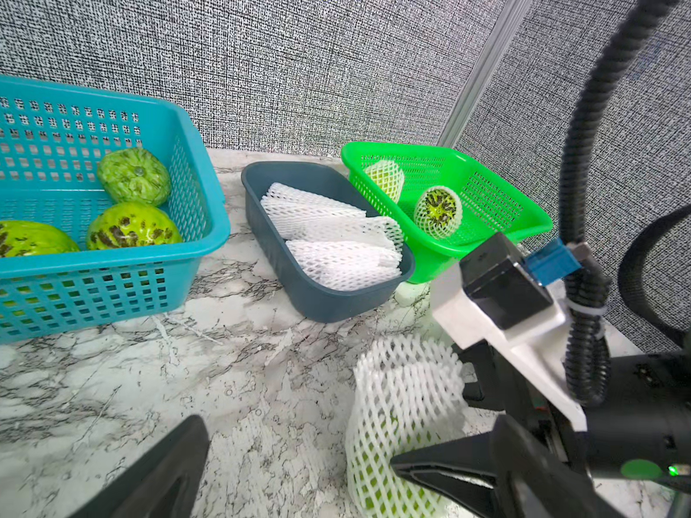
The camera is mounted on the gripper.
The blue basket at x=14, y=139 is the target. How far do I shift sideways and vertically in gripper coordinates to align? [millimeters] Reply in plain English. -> The sideways and vertical offset from the gripper's axis to the blue basket at x=14, y=139 is 339 millimeters left and 61 millimeters up.
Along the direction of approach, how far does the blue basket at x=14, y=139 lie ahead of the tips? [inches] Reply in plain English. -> Along where the gripper points, the separation between its tips and the blue basket at x=14, y=139 is 10.2 inches.
